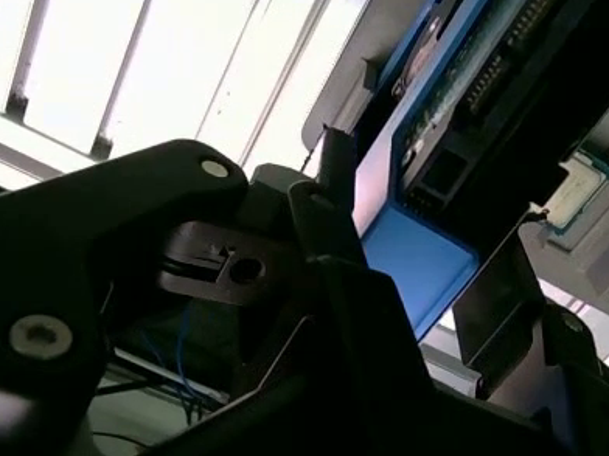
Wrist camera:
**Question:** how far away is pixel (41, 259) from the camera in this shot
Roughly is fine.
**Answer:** Maybe 8 centimetres.

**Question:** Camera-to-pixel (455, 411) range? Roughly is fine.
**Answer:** 8 centimetres from the camera.

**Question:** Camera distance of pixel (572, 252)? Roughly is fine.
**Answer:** Close to 27 centimetres.

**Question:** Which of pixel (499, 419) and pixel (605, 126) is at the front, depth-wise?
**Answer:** The closer one is pixel (499, 419).

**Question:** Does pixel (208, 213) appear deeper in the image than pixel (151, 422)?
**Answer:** no

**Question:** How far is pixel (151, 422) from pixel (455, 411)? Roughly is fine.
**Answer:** Somewhere around 137 centimetres.

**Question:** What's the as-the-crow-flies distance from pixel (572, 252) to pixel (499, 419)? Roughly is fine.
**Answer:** 20 centimetres

